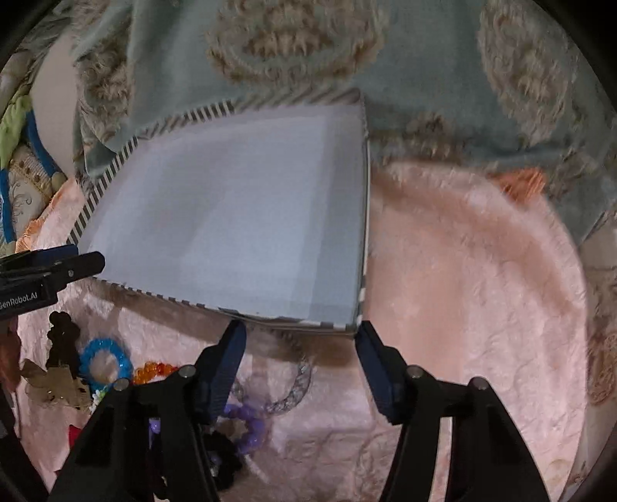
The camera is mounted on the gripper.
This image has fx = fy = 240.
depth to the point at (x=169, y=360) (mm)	138
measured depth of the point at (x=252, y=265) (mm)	156
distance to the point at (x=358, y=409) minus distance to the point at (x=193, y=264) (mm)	-53
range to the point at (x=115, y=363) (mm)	136
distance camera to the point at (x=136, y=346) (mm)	144
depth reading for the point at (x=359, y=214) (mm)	154
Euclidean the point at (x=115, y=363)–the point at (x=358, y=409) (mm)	185
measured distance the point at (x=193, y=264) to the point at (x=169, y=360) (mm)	73
